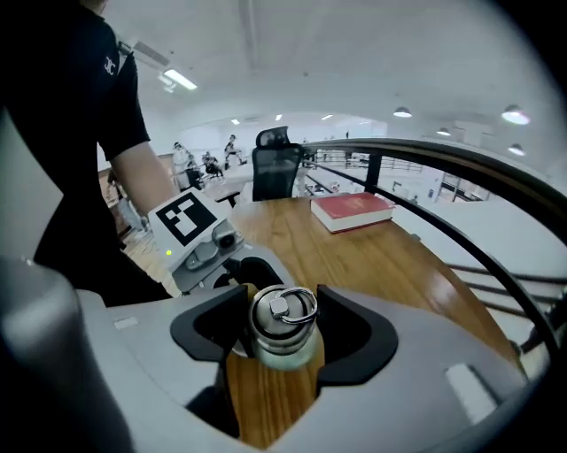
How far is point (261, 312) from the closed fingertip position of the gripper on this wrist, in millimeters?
27

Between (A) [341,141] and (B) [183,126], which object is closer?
(A) [341,141]

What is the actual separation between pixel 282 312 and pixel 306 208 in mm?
462

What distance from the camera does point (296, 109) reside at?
349.4cm

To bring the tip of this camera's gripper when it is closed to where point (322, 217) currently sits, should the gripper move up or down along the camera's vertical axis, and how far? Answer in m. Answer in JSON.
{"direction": "up", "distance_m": 0.067}

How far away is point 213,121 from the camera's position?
3.28m

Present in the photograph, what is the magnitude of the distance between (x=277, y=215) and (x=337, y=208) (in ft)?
0.71

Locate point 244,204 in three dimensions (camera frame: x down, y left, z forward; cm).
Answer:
(-7.9, 19.1, 61.5)

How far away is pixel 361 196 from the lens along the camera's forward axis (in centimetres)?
48.2

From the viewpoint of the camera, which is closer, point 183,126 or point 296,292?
point 296,292

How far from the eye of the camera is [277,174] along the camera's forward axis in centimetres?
104.8

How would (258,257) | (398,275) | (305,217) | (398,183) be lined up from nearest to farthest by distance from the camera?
(258,257)
(398,275)
(305,217)
(398,183)

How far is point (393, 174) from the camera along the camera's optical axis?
4.49 metres

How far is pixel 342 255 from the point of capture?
0.30 meters

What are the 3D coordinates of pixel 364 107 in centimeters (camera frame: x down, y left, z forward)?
(-403.0, -282.9, 341.3)

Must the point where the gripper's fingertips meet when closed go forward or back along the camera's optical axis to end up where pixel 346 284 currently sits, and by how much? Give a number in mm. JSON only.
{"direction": "forward", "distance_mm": 124}

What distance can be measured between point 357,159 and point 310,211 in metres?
5.58

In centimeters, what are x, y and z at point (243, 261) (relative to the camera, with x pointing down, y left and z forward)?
(4.9, 5.1, 15.6)

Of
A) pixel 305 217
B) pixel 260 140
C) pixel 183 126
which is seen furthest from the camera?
pixel 183 126

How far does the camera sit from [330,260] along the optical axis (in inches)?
11.36

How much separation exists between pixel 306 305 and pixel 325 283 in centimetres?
16.6

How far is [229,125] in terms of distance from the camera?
3.63 meters

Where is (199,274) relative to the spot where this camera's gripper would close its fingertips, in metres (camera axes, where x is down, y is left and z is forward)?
(0.006, 0.086, 0.021)

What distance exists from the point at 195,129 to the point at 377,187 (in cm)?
525.8

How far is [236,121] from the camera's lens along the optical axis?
3.63 meters

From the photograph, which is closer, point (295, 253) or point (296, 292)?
point (296, 292)

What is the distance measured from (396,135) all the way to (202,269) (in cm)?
673.5
